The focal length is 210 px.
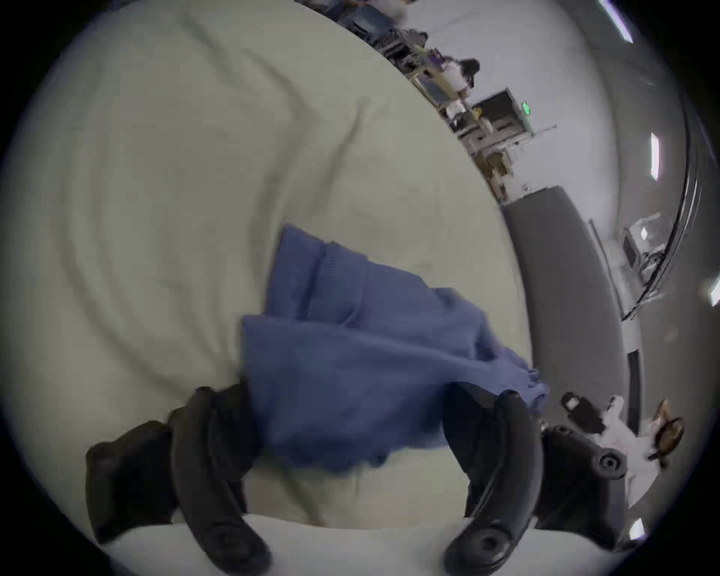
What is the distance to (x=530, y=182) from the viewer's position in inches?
192.28

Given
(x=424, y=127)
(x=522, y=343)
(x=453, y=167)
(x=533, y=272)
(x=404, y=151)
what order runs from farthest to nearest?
1. (x=533, y=272)
2. (x=522, y=343)
3. (x=453, y=167)
4. (x=424, y=127)
5. (x=404, y=151)

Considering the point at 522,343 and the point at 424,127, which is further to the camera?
the point at 522,343

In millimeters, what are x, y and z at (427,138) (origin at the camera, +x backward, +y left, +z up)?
(-388, -152, 340)

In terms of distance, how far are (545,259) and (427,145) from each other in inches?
38.03

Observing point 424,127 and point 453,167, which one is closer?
point 424,127

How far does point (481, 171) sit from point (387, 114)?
5696 mm

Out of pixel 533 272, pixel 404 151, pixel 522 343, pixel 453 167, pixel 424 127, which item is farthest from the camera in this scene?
pixel 533 272

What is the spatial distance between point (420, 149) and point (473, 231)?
210 mm

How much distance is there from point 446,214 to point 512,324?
48.3 cm

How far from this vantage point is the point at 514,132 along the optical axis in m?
3.788

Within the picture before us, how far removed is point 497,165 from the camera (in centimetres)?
429.5

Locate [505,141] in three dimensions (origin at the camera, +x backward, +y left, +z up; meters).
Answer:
(-4.034, -4.014, 4.062)

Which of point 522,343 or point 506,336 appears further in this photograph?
point 522,343

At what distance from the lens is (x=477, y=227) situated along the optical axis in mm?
458

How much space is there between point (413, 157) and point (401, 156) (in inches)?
1.73

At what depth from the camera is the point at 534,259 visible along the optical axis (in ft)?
2.919

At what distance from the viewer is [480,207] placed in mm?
593

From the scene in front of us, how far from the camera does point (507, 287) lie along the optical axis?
1.943 ft

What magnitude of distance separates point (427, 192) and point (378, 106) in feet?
0.550

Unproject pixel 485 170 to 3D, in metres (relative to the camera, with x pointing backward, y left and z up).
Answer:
(-4.204, -3.135, 2.971)

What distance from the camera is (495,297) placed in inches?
16.96

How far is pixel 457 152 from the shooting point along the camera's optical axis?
642 millimetres
